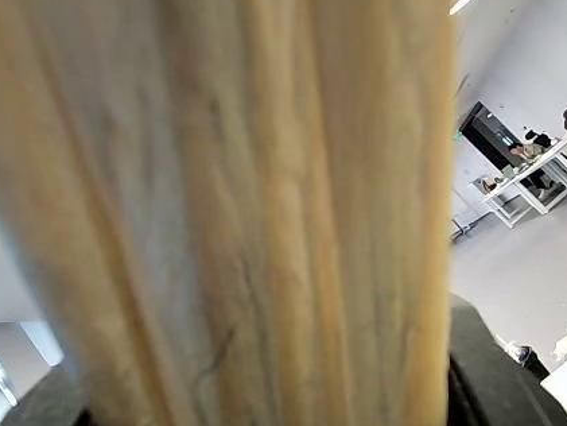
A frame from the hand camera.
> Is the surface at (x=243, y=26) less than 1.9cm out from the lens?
No
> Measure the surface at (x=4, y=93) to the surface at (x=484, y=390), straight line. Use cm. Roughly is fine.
Approx. 7cm
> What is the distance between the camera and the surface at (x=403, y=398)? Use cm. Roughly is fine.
Approx. 5cm
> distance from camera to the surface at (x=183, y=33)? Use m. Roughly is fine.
Approx. 0.04m
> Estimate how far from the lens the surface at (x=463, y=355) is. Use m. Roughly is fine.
Approx. 0.06m
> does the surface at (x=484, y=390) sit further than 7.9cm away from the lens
No
